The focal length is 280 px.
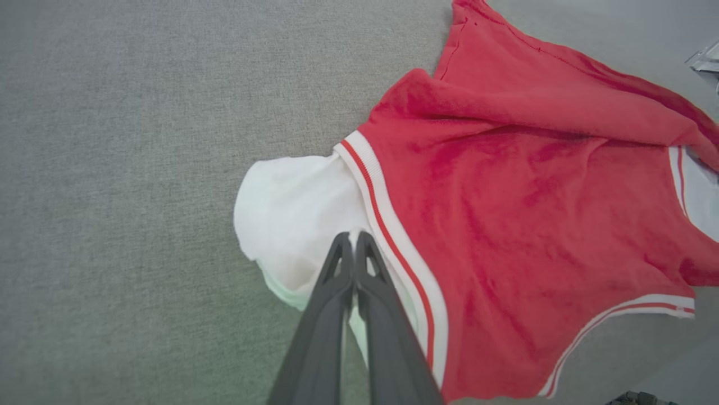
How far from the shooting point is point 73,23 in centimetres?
19.9

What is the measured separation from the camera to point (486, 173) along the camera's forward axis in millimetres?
171

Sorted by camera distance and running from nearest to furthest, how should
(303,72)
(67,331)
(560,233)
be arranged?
(67,331) < (560,233) < (303,72)

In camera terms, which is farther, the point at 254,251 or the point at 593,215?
the point at 593,215

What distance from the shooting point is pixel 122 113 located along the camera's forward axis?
0.16 metres

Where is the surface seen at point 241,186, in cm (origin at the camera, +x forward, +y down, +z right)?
(15.2, -0.4, -6.4)

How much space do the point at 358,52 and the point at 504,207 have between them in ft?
0.50

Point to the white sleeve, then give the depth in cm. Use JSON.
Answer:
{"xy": [292, 219], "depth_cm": 12.5}

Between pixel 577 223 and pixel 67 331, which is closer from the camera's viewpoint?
pixel 67 331

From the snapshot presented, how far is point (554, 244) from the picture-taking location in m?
0.15

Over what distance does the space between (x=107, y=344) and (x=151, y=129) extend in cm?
11.3

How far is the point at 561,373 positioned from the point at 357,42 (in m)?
0.26

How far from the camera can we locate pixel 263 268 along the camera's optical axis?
12.9 centimetres

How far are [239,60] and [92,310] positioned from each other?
0.551 feet

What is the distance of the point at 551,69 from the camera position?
9.92 inches

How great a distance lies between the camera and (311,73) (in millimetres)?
194

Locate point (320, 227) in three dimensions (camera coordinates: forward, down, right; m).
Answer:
(0.123, 0.015, -0.017)

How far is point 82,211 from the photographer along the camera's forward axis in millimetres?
133
